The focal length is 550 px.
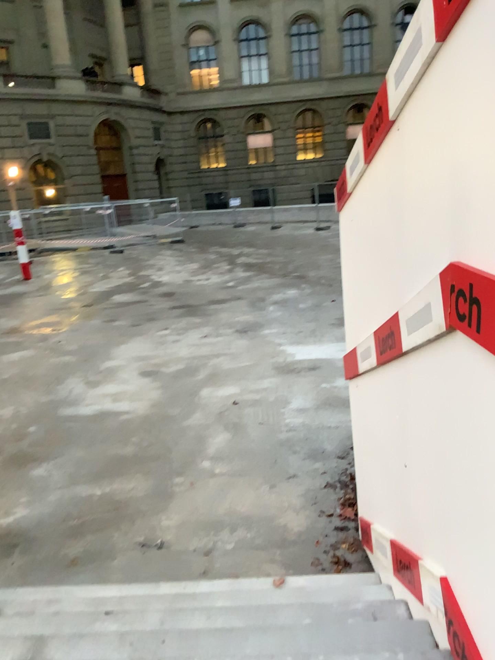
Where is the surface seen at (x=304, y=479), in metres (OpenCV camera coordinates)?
(0.42, 1.15, 4.01)

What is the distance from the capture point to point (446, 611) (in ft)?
4.86

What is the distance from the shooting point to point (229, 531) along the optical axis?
3469mm

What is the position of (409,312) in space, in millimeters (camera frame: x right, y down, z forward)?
(524, -35, 1753)

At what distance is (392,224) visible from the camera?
187 centimetres

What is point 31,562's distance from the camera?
11.0 ft

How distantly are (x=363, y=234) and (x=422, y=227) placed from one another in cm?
89

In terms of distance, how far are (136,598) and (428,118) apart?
216 centimetres

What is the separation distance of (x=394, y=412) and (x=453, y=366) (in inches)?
30.7

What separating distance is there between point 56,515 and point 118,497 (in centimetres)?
43

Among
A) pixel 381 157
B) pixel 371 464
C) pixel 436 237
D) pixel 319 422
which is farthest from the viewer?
pixel 319 422

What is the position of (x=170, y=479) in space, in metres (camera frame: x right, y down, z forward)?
(-0.58, 1.19, 4.14)

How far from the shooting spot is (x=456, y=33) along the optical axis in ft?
3.87

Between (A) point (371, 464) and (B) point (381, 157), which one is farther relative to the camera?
(A) point (371, 464)

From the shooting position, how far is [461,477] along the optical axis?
135cm

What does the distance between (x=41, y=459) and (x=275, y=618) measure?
304 cm

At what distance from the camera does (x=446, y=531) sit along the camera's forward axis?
58.9 inches

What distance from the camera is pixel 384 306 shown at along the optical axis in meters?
2.41

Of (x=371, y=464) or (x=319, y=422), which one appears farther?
(x=319, y=422)

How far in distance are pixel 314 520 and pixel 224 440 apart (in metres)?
1.30

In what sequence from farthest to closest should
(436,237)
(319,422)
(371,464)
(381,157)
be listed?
1. (319,422)
2. (371,464)
3. (381,157)
4. (436,237)

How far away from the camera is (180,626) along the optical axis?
204cm

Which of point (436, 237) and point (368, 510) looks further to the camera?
point (368, 510)
